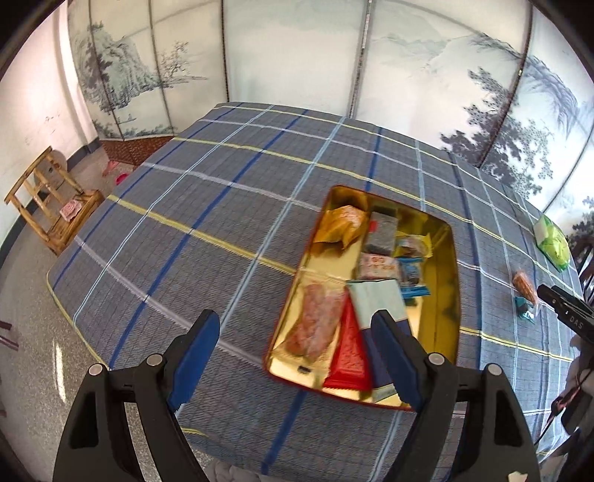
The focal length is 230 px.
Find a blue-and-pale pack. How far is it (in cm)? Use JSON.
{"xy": [379, 300], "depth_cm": 21.4}
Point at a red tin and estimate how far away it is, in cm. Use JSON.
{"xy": [455, 267], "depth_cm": 22.0}
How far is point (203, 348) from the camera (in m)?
0.085
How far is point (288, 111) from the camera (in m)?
0.544
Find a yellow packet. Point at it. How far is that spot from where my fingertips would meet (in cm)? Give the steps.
Where the fingertips would meet: pixel (295, 311), depth ≈ 13.1 cm
Yellow packet: pixel (342, 223), depth ≈ 26.2 cm
Forward = object depth - fingertip depth = 26.2 - 13.1 = 13.1 cm
Right of the fingertips ≈ 5.4 cm
Down from the fingertips ≈ -6.8 cm
Distance = √(forward² + right² + down²) = √(13.1² + 5.4² + (-6.8)²) = 15.7 cm
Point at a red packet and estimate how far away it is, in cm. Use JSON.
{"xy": [351, 356], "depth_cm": 19.7}
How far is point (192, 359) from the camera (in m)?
0.075
